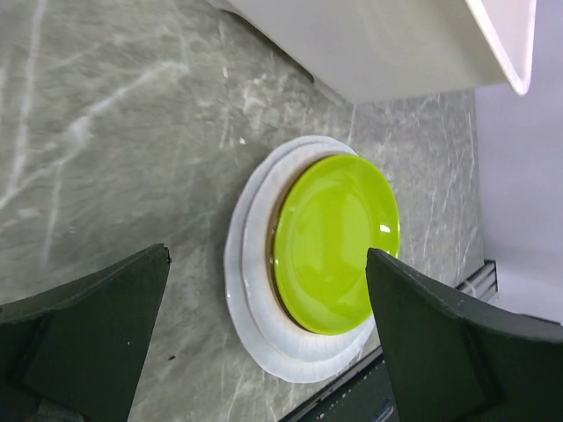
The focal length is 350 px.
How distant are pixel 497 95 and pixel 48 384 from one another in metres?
0.818

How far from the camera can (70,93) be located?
202mm

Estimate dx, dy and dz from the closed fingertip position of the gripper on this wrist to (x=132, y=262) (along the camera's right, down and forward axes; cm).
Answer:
(-4.5, -0.1, -3.1)

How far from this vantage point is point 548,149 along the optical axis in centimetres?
63.6

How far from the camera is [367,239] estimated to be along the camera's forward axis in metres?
0.331

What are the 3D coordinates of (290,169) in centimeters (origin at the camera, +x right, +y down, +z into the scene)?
(0.8, -3.3, 25.9)

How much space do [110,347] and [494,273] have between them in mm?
832

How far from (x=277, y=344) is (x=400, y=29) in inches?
9.15

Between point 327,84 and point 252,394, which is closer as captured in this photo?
point 252,394

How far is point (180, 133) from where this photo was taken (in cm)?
25.0

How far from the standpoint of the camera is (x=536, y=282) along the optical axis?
0.693 meters

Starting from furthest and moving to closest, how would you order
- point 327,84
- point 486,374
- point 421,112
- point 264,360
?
1. point 421,112
2. point 327,84
3. point 264,360
4. point 486,374

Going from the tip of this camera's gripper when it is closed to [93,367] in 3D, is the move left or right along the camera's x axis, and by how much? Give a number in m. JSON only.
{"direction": "left", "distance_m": 0.044}

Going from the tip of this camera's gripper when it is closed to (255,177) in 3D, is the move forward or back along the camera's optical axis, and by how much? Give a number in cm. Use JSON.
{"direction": "forward", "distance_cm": 9.5}

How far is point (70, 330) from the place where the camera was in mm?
81

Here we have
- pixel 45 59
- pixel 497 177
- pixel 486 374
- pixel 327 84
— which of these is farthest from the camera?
pixel 497 177

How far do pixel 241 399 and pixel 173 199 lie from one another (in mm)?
177

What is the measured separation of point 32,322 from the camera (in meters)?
0.068

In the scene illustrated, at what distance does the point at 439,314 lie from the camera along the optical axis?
0.262ft

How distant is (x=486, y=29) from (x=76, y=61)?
24.5 centimetres

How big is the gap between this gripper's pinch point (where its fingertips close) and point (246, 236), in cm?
8.6

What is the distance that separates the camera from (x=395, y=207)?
0.329 metres

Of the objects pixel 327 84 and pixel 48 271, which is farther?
pixel 327 84

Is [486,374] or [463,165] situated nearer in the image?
[486,374]

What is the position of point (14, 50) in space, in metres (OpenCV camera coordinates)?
(-0.144, -0.088, 0.184)

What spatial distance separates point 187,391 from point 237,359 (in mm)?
46

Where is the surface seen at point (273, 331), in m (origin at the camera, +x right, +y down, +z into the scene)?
(-0.005, 0.085, 0.248)
